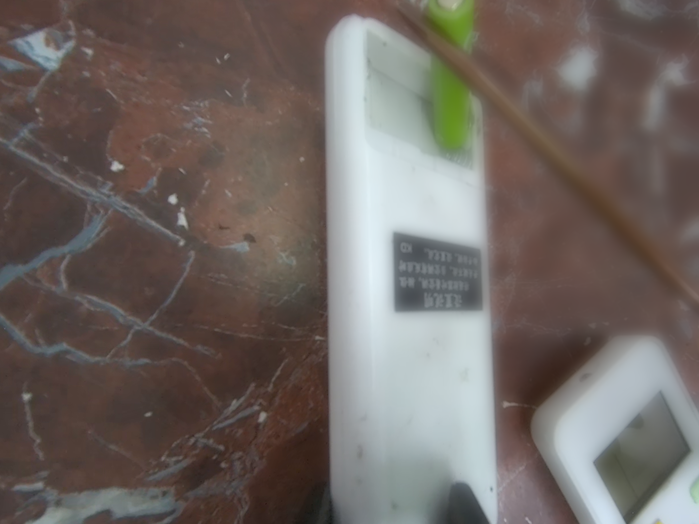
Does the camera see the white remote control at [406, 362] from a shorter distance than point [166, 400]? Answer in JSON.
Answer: {"result": true}
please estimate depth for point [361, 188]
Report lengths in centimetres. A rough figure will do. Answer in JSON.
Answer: {"result_cm": 9}
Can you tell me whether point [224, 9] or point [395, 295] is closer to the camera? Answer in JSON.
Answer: {"result": "point [395, 295]"}
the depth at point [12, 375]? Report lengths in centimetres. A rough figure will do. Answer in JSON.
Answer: {"result_cm": 10}
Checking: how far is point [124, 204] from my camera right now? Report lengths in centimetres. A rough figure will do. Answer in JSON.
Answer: {"result_cm": 11}
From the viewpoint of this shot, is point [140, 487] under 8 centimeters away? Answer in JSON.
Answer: {"result": false}
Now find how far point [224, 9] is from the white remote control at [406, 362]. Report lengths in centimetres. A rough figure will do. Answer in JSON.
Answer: {"result_cm": 11}
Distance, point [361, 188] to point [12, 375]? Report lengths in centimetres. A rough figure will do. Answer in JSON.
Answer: {"result_cm": 10}
